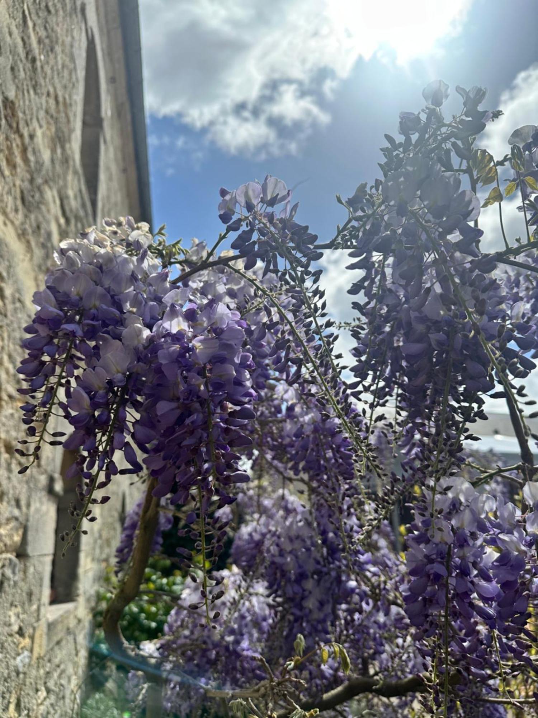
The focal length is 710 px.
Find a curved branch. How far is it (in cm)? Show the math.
Location: (132, 573)
Edges: (111, 650), (155, 479)
Size in pixels = sqrt((155 - 111)^2 + (650 - 479)^2) = 177 px
True size: about 47.6 cm
Depth = focal length * true size / size in pixels = 710 * 47.6 / 177 = 190.9 cm
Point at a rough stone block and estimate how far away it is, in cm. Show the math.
Location: (40, 527)
Edges: (33, 555), (47, 493)
Size in pixels = sqrt((47 - 33)^2 + (555 - 493)^2) = 64 px
True size: about 25.5 cm
Depth = focal length * true size / size in pixels = 710 * 25.5 / 64 = 282.9 cm
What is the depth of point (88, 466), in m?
1.38
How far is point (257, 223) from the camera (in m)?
1.50
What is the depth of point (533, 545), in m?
1.37
